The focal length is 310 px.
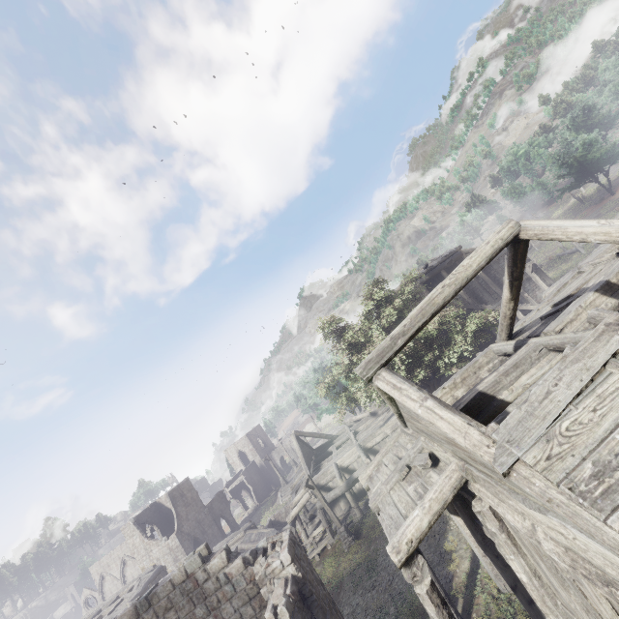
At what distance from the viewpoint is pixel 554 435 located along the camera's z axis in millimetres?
3896

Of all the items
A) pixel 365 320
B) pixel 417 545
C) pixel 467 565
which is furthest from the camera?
pixel 365 320

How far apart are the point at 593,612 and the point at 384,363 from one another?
4.65m

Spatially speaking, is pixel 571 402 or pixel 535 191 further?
pixel 535 191

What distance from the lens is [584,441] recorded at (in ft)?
12.1

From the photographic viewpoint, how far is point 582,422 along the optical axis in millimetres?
3838

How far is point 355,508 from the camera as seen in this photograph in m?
20.9

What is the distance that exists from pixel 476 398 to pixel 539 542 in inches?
178

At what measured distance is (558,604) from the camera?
586cm

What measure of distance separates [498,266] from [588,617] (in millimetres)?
27459

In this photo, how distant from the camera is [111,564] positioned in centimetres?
4006

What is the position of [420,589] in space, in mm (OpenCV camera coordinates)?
(2211, 5591, 6180)

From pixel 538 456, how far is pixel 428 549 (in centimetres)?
1424

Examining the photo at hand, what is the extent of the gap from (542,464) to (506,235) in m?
5.20

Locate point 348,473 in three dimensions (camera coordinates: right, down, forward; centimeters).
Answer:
(297, 1241, 2344)

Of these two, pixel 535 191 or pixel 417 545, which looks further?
pixel 535 191

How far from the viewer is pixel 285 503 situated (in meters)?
39.2

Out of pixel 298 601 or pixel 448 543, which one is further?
pixel 448 543

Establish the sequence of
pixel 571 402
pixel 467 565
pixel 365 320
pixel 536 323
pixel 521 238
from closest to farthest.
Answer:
pixel 571 402 < pixel 521 238 < pixel 536 323 < pixel 467 565 < pixel 365 320

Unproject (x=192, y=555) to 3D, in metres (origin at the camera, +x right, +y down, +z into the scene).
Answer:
(-4.02, 8.49, 10.67)

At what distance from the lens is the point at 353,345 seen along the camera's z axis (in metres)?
18.9

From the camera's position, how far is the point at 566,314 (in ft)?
29.8

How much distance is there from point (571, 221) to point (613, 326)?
2836 millimetres
